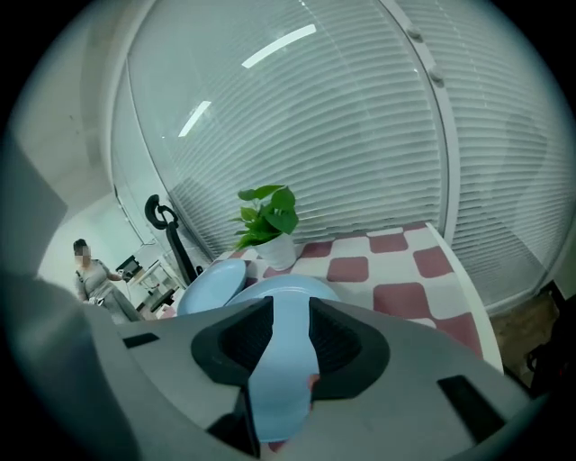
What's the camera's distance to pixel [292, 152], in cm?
31.7 cm
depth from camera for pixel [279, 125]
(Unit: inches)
11.3 in
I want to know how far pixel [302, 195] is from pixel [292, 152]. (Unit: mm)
120 mm
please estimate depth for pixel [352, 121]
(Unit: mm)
231 mm
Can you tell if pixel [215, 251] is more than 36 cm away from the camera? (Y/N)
Y
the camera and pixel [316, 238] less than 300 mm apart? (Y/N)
N
